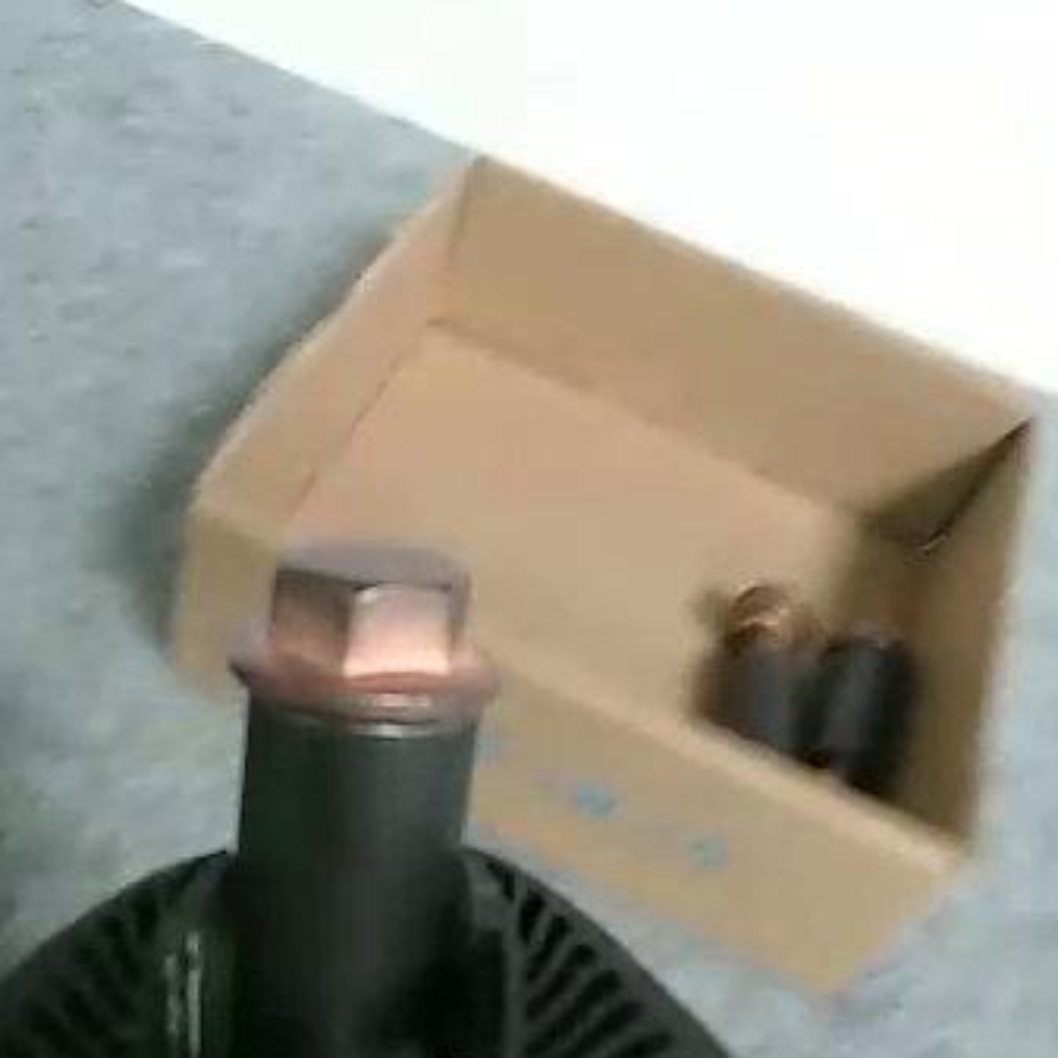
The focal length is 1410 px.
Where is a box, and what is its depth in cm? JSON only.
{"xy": [554, 397], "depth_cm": 37.6}
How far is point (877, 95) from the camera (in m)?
0.397
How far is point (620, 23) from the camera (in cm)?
40.8
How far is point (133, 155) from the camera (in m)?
0.409
